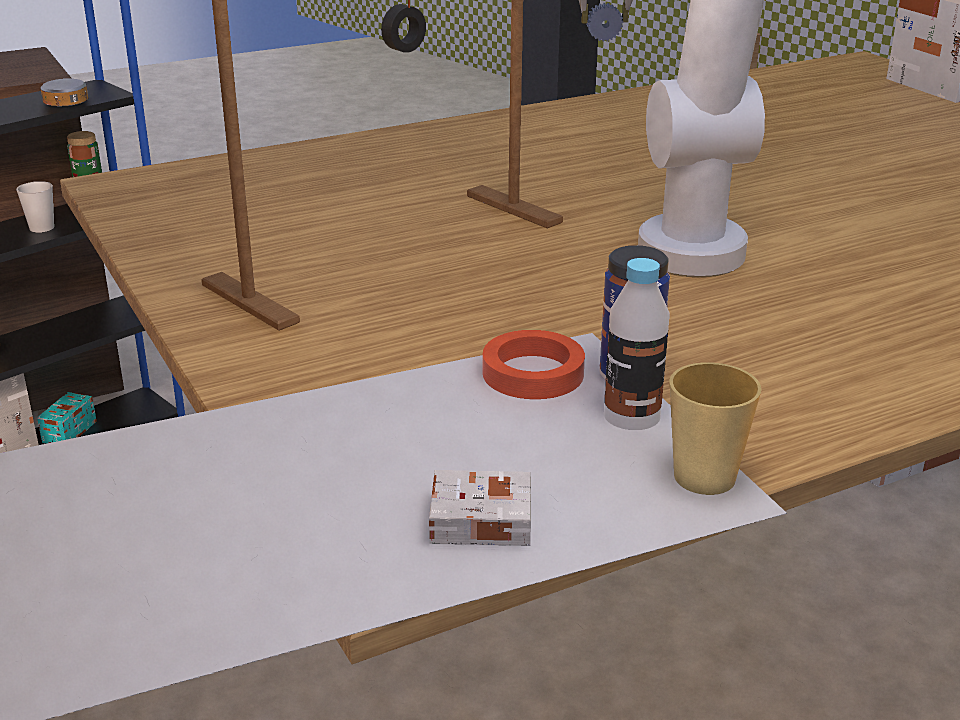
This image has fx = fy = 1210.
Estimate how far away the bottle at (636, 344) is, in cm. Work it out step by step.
True size ≈ 17.1 cm
Opposite edges: (630, 429), (644, 258)
Size in the image = √((644 - 630)² + (429 - 258)²) = 172 px
Depth = focal length · true size / size in the image = 1210 · 17.1 / 172 = 120.3 cm
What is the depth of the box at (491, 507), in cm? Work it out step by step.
True size ≈ 8.5 cm
Opposite edges: (430, 506), (530, 508)
Size in the image = √((530 - 430)² + (508 - 506)²) = 100 px
Depth = focal length · true size / size in the image = 1210 · 8.5 / 100 = 102.8 cm
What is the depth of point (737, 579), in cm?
226.7
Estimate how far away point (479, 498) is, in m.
1.032
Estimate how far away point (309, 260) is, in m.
1.528
